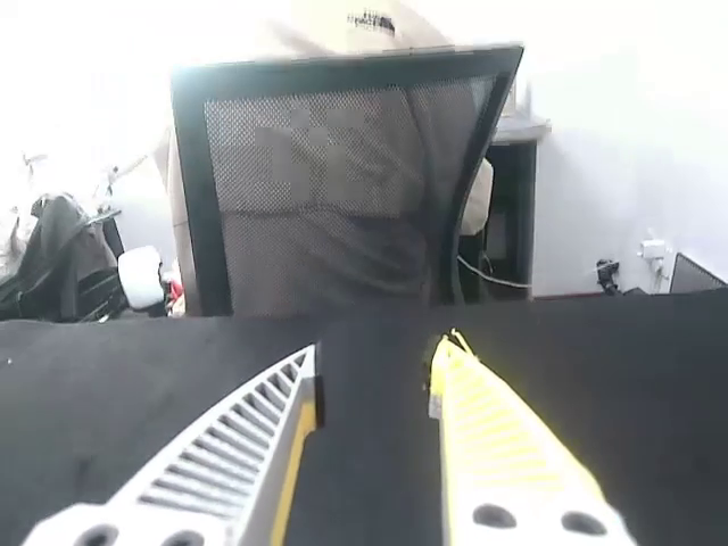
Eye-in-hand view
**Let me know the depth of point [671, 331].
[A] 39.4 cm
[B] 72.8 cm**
[A]

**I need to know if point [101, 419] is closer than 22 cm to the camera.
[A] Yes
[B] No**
[B]

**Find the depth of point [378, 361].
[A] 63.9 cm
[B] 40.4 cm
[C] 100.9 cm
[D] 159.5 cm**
[B]

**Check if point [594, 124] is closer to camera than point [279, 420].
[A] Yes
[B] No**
[B]

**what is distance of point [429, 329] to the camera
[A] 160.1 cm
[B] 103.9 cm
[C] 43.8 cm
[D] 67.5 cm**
[C]

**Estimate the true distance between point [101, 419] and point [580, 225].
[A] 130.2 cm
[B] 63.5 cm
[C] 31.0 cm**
[A]

